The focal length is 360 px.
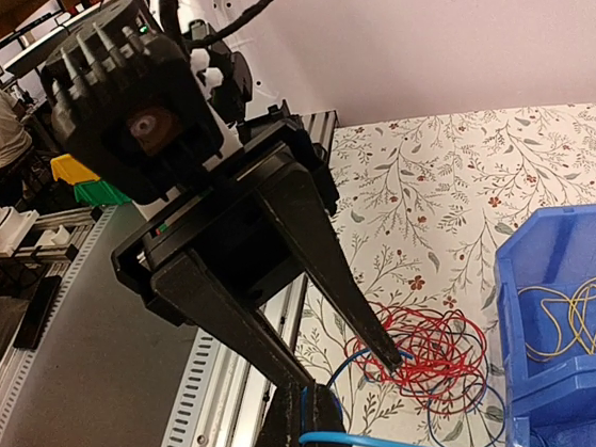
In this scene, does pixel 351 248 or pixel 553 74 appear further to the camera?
pixel 553 74

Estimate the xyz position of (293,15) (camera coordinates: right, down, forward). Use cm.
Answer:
(-0.8, -37.5, 58.3)

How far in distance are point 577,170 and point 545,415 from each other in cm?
37.5

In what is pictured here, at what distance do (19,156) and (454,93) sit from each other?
2.804 meters

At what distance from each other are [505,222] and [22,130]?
293.4 cm

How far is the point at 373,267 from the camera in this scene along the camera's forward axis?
1.418 ft

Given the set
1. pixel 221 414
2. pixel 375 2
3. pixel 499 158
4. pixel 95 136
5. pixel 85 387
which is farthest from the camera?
pixel 375 2

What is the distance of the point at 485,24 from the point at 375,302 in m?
0.517

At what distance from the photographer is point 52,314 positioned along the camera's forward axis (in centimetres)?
55.4

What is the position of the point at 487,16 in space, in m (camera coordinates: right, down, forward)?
(0.334, -0.360, 0.505)

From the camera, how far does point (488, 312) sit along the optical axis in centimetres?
34.2

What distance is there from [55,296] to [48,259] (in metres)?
0.138

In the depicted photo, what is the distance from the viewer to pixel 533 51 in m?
0.524

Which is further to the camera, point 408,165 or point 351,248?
point 408,165

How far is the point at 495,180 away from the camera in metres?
0.461

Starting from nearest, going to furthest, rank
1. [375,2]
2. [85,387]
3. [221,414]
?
[221,414] → [85,387] → [375,2]

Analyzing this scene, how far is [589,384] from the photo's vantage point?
170mm

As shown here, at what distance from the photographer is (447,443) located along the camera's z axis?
26.9 centimetres

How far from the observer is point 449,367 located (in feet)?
1.044

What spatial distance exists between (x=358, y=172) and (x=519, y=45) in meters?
0.397

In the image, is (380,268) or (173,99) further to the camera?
(380,268)

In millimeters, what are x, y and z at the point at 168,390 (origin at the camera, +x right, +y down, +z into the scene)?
(-156, 203, 391)

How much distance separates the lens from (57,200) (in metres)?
2.679
